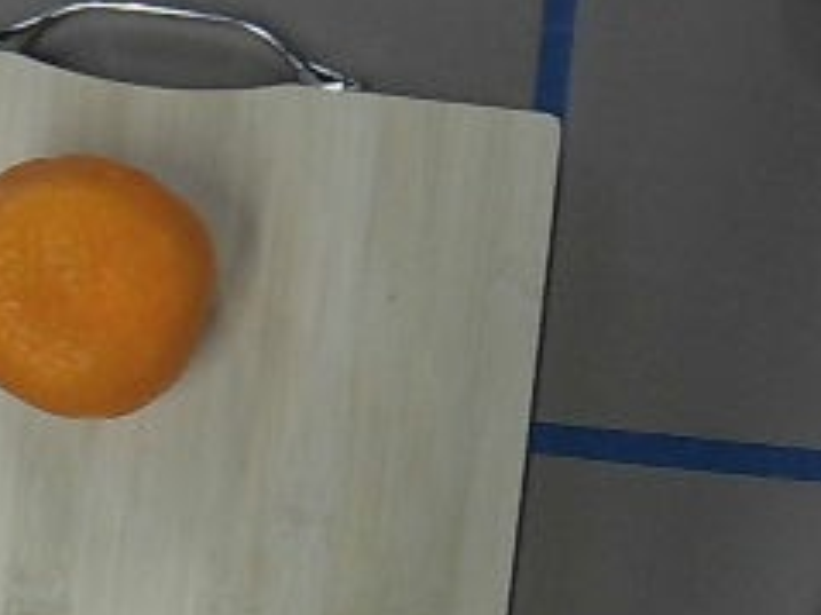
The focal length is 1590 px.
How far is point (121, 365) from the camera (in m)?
0.415
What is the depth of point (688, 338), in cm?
48.7
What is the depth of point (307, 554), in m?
0.483
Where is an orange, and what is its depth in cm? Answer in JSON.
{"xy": [80, 276], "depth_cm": 40.8}
